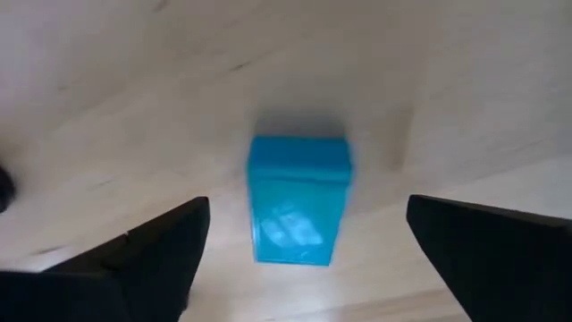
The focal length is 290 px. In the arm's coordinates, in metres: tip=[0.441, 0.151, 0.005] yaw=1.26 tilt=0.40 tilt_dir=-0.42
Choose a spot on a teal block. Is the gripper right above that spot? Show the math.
Teal block: at (298, 199)
Spot straight below the gripper: (313, 209)
Error right in the picture ≈ -0.006 m
Error up in the picture ≈ 0.015 m
Picture right, in the arm's axes = (cos(yaw), sin(yaw)) = (cos(1.26), sin(1.26)) = (0.306, 0.952)
Picture up, in the arm's axes = (-sin(yaw), cos(yaw)) = (-0.952, 0.306)
Move = error right × picture right + error up × picture up = -0.006 × (0.306, 0.952) + 0.015 × (-0.952, 0.306) = (-0.016, -0.001) m
Target = tip + move = (0.441, 0.151) + (-0.016, -0.001) = (0.425, 0.150) m
Distance to move = √((-0.016)² + (-0.001)²) = 0.016 m
Lined up (within 0.02 m)? 0.016 < 0.02, so yes
